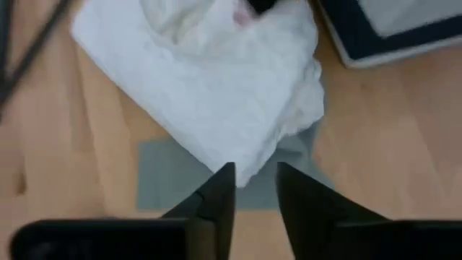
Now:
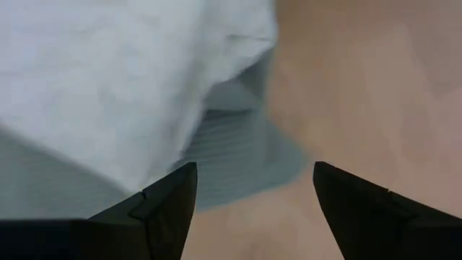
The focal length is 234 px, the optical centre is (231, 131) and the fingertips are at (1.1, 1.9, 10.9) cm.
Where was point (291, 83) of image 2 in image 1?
[331, 142]
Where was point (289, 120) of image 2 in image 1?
[327, 163]
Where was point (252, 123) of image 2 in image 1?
[302, 161]
